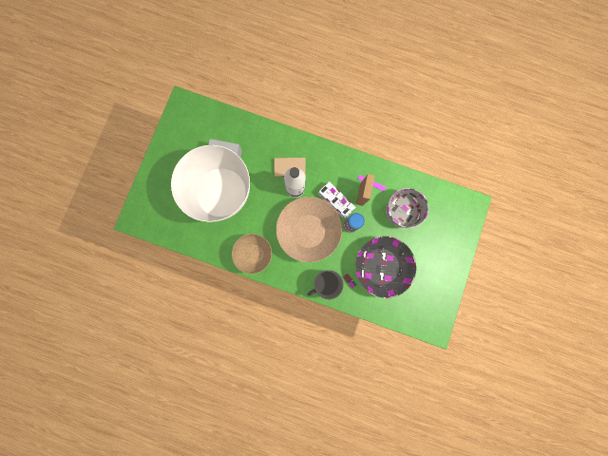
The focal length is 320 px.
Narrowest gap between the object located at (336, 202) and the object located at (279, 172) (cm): 7.9
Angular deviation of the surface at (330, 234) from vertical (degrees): 41
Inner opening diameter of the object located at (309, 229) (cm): 22.5
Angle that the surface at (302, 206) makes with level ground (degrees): 52
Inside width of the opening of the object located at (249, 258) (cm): 13.3
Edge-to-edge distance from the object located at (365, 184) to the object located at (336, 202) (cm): 1.7
